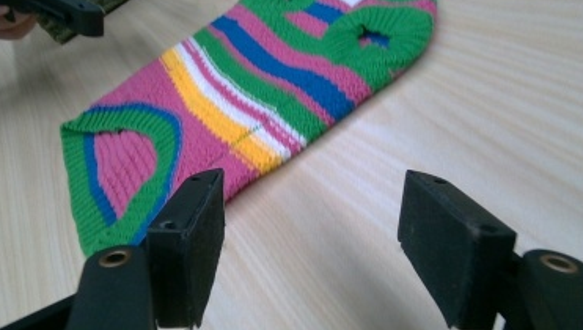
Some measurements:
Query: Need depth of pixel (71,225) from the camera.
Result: 210 mm
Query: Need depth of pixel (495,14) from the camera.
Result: 202 mm
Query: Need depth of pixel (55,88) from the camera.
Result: 317 mm
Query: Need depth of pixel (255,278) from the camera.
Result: 157 mm
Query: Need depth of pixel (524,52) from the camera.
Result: 182 mm
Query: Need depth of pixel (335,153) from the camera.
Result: 182 mm
